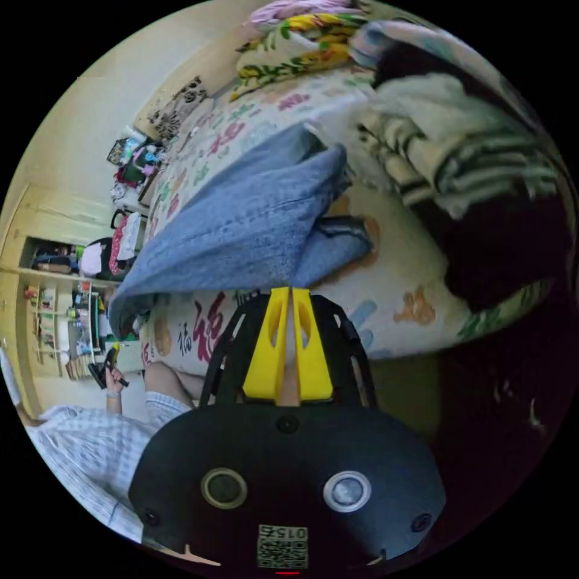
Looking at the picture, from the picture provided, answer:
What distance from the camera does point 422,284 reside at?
8.58 inches

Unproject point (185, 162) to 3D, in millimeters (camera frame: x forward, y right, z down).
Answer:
(805, -714, -895)

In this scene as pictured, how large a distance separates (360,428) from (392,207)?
0.321m

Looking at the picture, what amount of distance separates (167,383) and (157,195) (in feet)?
4.936

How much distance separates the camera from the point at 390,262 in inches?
9.57

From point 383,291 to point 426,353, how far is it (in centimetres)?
13.6

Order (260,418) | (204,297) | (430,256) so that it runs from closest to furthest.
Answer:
(260,418), (430,256), (204,297)

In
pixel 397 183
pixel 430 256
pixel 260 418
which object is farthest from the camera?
pixel 430 256

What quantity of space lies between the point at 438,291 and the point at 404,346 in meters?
0.105

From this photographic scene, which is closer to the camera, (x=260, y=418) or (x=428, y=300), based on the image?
(x=260, y=418)

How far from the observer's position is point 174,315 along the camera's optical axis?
1.822 ft

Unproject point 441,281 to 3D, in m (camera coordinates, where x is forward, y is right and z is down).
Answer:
(0.202, 0.238, -0.020)

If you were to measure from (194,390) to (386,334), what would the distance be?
2.595ft

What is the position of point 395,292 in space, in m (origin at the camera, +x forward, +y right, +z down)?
(0.238, 0.165, -0.003)

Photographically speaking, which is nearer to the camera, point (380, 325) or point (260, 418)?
point (260, 418)

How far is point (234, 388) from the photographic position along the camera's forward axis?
0.198 feet

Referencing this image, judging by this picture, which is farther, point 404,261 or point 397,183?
point 404,261

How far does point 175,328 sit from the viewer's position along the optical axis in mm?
548

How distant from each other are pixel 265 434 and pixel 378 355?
0.882 feet

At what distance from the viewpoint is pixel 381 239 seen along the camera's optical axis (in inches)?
9.87

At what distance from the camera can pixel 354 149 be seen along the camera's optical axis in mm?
202

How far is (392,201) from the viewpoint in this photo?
243 mm

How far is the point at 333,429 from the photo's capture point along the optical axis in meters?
0.043
